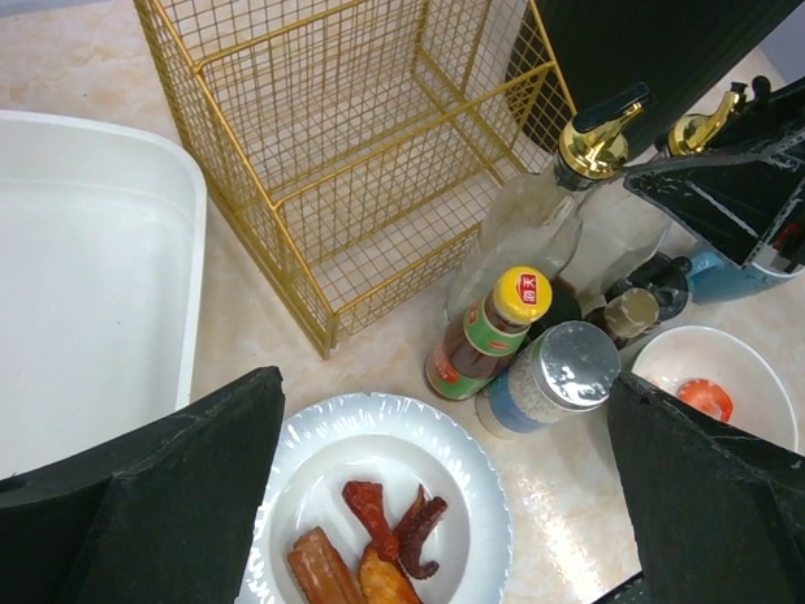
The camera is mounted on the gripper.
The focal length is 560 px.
To reach the gold pourer cap at (593,142), which way would the plate at (375,436) need to slide across the image, right or left?
=> right
Is a 10 inches forward movement of the gripper going to undershoot the plate at (375,436) with the fingertips? Answer yes or no.
=> No.
The gold pourer cap at (593,142) stays put while the plate at (375,436) is moved to it. Is that move closer to the camera or farther from the camera?
=> closer
Which way does the gold pourer cap at (593,142) have to go in the picture to reach the plate at (375,436)? Up or down?
=> down
